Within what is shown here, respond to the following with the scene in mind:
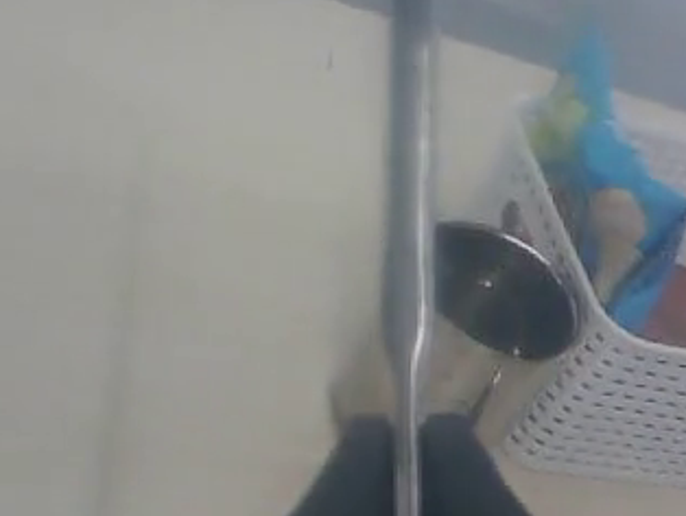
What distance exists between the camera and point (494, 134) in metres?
0.623

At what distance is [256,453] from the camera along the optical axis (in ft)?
1.292

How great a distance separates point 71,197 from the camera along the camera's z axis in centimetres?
45.3

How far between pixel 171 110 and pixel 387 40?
0.183m

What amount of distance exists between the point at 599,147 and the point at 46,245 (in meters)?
0.224

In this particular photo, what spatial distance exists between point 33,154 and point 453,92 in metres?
0.269

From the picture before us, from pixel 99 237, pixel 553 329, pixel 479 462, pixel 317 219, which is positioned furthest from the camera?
pixel 317 219

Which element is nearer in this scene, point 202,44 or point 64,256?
point 64,256

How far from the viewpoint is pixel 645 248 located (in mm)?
412

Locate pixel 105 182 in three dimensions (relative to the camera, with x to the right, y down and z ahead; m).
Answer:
(-0.101, -0.032, 0.469)

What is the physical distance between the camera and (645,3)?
0.743 metres

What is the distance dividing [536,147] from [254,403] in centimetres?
16.7

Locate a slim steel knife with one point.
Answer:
[411,81]

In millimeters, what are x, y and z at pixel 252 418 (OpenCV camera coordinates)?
(-33, 60, 405)

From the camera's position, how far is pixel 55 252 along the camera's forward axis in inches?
16.85

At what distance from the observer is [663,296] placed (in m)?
0.501

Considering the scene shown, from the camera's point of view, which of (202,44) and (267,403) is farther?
(202,44)

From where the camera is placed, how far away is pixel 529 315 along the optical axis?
0.399 m
